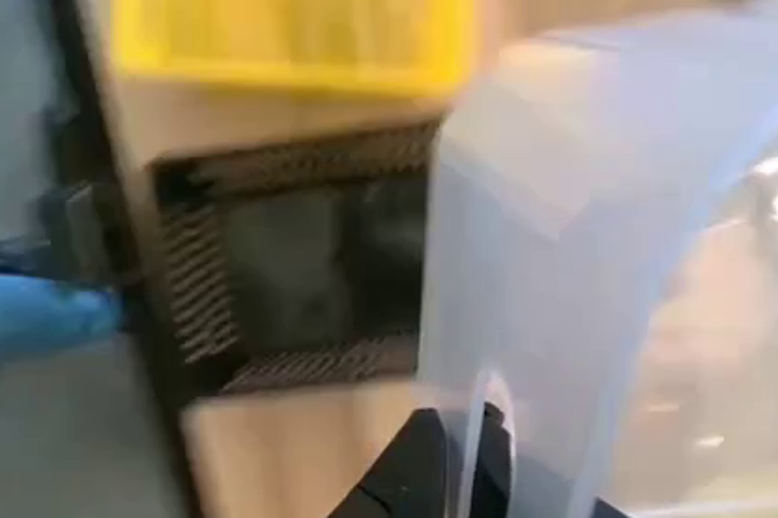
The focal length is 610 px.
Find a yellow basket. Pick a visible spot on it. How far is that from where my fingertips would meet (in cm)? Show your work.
Where the fingertips would meet: pixel (448, 435), depth ≈ 10.9 cm
Yellow basket: pixel (356, 42), depth ≈ 30.9 cm
Ahead = object depth − fingertip depth = 30.9 − 10.9 = 20.0 cm
Right of the fingertips ≈ -2.8 cm
Down from the fingertips ≈ -16.7 cm
Straight-line distance = √(ahead² + right² + down²) = √(20.0² + (-2.8)² + (-16.7)²) = 26.2 cm
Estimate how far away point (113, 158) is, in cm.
31.7
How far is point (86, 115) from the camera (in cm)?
31.6
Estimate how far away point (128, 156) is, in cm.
32.0
